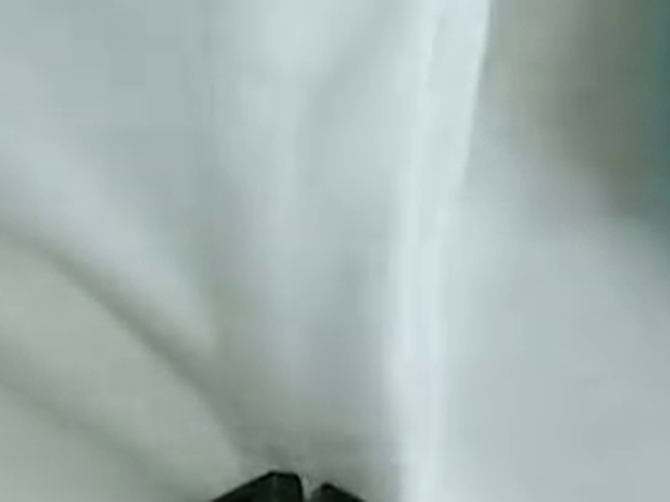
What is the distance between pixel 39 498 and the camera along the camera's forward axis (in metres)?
0.128

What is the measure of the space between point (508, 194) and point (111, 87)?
1.85 inches

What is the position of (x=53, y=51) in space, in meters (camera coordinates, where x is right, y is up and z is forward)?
(-0.032, 0.022, 0.126)

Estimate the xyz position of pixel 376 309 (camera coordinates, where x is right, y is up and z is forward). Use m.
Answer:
(0.005, -0.007, 0.126)

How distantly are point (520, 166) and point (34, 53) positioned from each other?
57 millimetres

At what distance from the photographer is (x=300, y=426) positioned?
0.417 feet

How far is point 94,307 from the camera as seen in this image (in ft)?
0.418

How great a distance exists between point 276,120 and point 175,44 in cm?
1.4

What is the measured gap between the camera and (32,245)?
0.127 meters

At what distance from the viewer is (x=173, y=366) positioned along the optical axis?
127 millimetres

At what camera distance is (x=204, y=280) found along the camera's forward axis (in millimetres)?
127

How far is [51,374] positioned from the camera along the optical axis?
12.8cm

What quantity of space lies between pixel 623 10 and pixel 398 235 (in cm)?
3.6

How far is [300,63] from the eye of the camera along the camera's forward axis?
0.126 m

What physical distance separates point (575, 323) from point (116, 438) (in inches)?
2.21

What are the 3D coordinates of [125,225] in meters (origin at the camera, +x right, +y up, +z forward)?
(-0.024, 0.003, 0.127)

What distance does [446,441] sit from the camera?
0.127m

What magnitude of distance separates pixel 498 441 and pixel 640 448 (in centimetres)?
1.7
